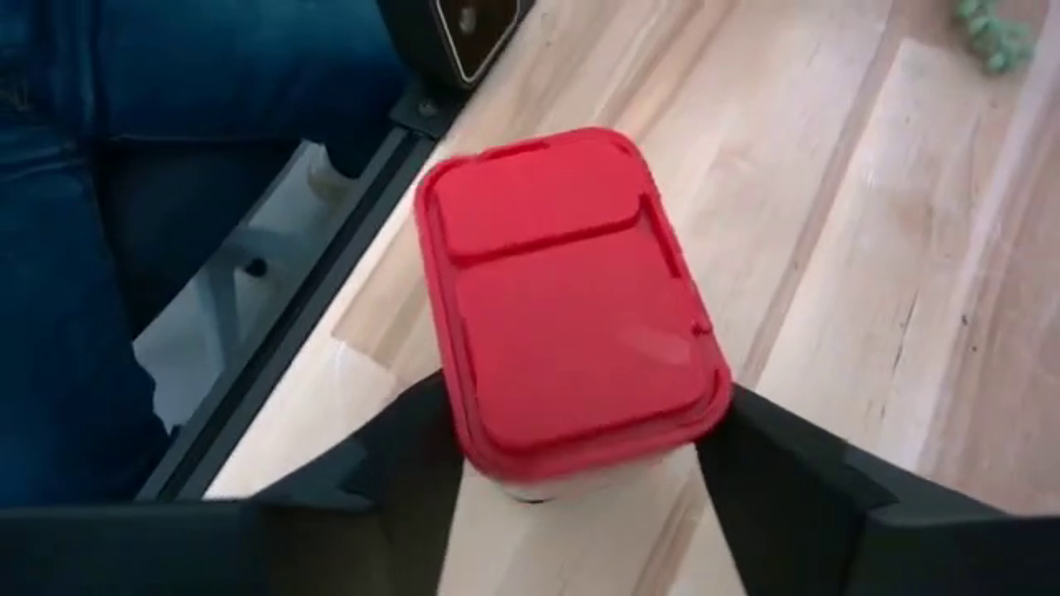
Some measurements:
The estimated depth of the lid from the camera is 8.3 centimetres.
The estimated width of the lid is 4.3 centimetres.
